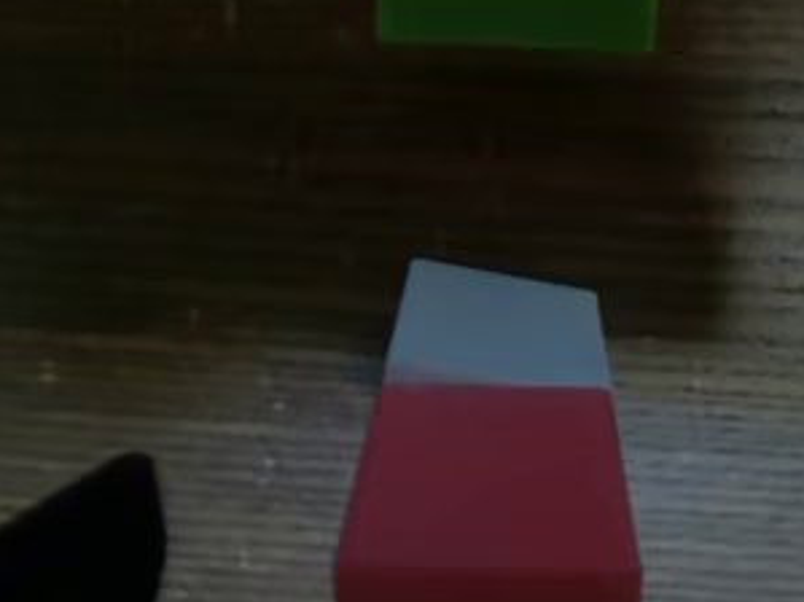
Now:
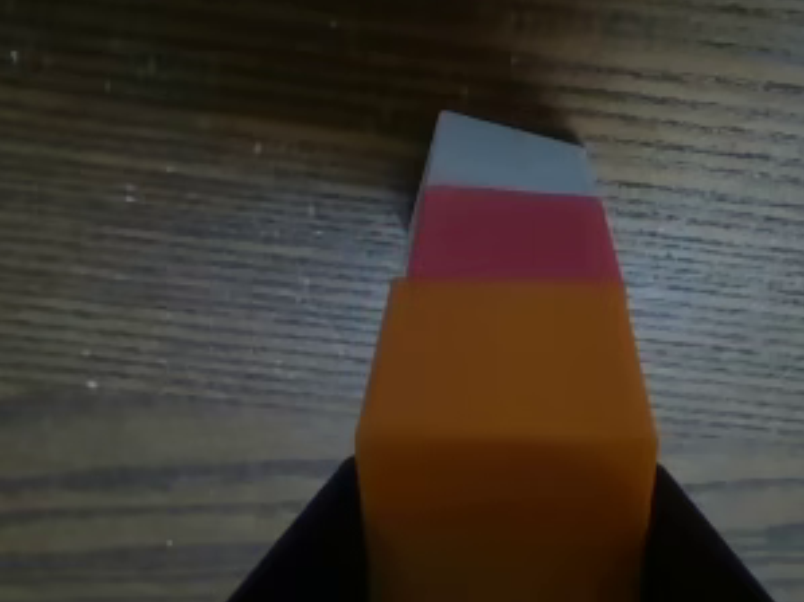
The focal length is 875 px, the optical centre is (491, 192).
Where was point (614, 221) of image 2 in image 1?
[636, 373]
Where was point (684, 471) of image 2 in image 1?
out of view
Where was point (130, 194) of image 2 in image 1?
[49, 373]
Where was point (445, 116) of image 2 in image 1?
[417, 266]
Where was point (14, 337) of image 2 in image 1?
out of view
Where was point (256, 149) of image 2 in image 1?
[193, 313]
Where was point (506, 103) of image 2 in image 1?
[493, 245]
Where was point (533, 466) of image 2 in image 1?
moved
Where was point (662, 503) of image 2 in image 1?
on the gripper
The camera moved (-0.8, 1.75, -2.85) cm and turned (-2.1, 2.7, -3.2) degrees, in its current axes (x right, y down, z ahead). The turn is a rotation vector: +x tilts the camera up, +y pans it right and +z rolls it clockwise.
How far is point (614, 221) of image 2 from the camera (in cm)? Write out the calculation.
Same point in image 1: (636, 373)
Lens distortion: small
With the camera's turn undone = (636, 373) rotated by (2.1, -2.7, 3.2) degrees = (584, 345)
Shift in y = 345 - 221 = 124 px
Pixels from centre = 345 - 192 = 153 px
Depth = (focal length · move down - pixels from centre · move ahead) / shift = (875 · 1.75 - 153 · (-2.85)) / 124 = (1531.25 - (-436.05)) / 124 = 1967.3 / 124 = 15.9 cm
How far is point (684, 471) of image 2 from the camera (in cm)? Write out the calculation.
Same point in image 1: out of view, so can't triangulate
Depth by eye ≈ 17.6 cm
